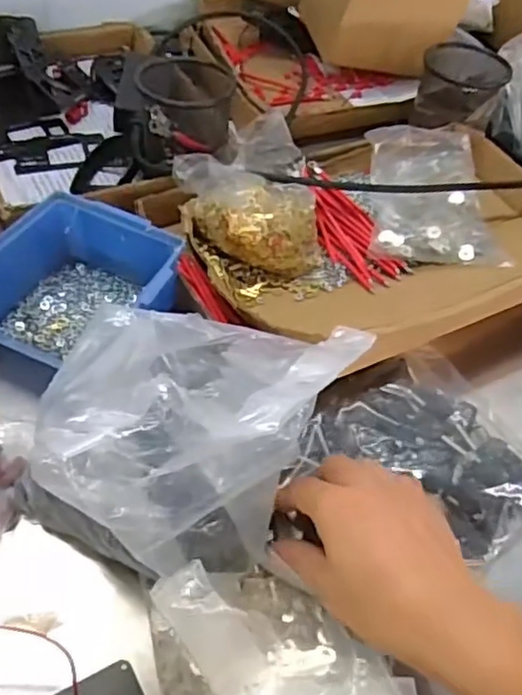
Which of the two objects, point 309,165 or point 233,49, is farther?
point 233,49

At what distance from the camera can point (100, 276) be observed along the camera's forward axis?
0.54 m

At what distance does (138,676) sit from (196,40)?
691 mm

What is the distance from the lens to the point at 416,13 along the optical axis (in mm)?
705

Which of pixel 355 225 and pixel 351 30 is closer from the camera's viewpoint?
pixel 355 225

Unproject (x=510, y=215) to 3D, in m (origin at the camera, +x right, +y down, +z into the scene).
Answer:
(0.239, -0.126, 0.620)

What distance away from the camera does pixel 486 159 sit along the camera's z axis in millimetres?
623

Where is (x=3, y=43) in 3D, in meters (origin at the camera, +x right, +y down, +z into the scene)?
(-0.269, -0.318, 0.671)

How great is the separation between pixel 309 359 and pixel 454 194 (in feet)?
1.14

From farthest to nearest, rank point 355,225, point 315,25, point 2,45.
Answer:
point 315,25 > point 2,45 > point 355,225

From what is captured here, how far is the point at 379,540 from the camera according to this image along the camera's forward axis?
0.32 meters

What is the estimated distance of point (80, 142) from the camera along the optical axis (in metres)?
0.66

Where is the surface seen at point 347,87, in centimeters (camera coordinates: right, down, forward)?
(10.1, -30.4, 75.6)

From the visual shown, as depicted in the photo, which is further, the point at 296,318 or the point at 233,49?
the point at 233,49

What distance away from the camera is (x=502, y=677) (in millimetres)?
291

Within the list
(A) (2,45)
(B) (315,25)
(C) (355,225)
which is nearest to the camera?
(C) (355,225)

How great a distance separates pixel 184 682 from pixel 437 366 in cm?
27.8

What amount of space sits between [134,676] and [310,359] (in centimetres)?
19.9

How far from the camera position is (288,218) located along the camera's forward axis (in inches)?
20.87

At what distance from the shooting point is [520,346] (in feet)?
1.93

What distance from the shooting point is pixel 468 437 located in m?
0.44

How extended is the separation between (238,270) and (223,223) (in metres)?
0.04
